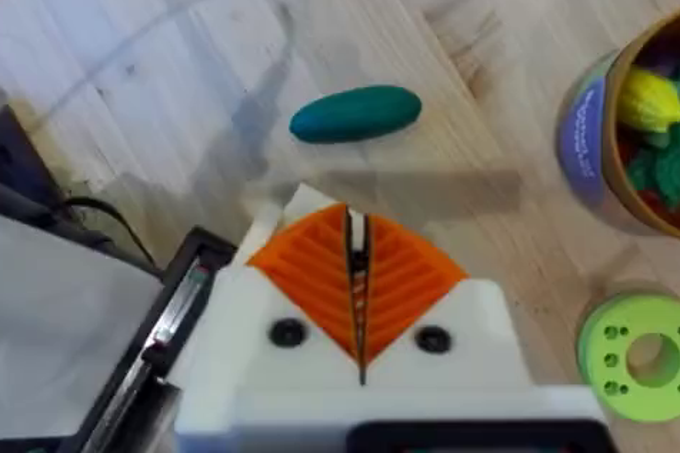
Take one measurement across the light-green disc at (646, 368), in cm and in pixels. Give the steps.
Real size ≈ 8.7 cm
Edge pixels: (646, 295), (646, 420)
Size in pixels = 420 − 295 = 125 px
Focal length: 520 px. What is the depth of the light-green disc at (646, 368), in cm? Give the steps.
Distance = focal length × real size / size in pixels = 520 × 8.7 / 125 = 36.2 cm
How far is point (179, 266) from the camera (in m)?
0.186
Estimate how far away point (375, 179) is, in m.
0.376
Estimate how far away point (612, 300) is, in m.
0.368
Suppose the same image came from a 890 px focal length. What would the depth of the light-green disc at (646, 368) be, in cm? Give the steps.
Distance = focal length × real size / size in pixels = 890 × 8.7 / 125 = 61.9 cm
